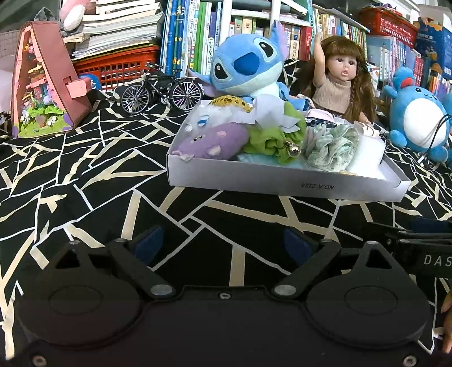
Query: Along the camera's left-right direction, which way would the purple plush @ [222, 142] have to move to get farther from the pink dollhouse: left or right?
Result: right
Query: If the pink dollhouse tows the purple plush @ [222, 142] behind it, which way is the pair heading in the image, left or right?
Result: left
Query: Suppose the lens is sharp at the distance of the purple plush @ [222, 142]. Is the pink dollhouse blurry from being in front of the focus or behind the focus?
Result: behind the focus
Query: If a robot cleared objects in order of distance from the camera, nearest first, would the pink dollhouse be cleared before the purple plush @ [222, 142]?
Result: no
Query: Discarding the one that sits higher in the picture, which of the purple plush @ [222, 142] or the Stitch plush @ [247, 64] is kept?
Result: the purple plush
